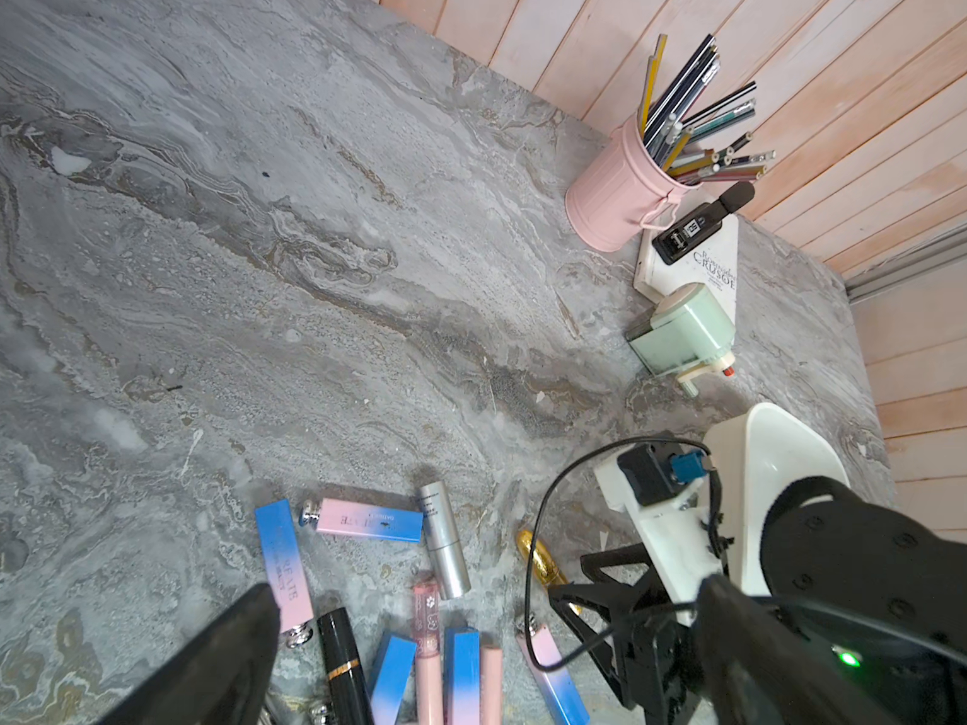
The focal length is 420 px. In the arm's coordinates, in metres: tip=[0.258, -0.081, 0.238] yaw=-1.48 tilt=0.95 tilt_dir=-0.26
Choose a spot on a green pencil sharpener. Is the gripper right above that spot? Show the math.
Green pencil sharpener: at (682, 337)
Where the gripper would land: (343, 563)
Error right in the image: about 0.278 m
Error up in the image: about 0.181 m
Image right, in the arm's axes = (cos(yaw), sin(yaw)) = (cos(-1.48), sin(-1.48)) = (0.091, -0.996)
Image up, in the arm's axes = (-sin(yaw), cos(yaw)) = (0.996, 0.091)
Move = error right * image right + error up * image up = 0.278 * (0.091, -0.996) + 0.181 * (0.996, 0.091) = (0.206, -0.260) m
Target = tip + move = (0.258, -0.081) + (0.206, -0.260) = (0.464, -0.341) m
Length of the move = sqrt(0.206^2 + (-0.260)^2) = 0.332 m
Lined up (within 0.02 m)? 0.332 >= 0.02, so no
